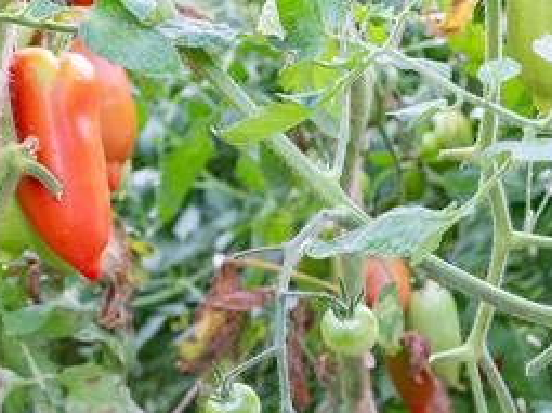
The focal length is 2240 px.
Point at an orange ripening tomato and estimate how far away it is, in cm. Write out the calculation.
Location: (66, 154)
Endpoints: (46, 50), (87, 277)
Span in the image = √((87 − 46)² + (277 − 50)²) = 231 px
Physical span ≈ 11.1 cm
Distance from the camera = focal length × physical span / span in the image = 2240 × 11.1 / 231 = 107.6 cm
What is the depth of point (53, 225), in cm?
107.8
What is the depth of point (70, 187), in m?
1.07
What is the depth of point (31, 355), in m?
1.45
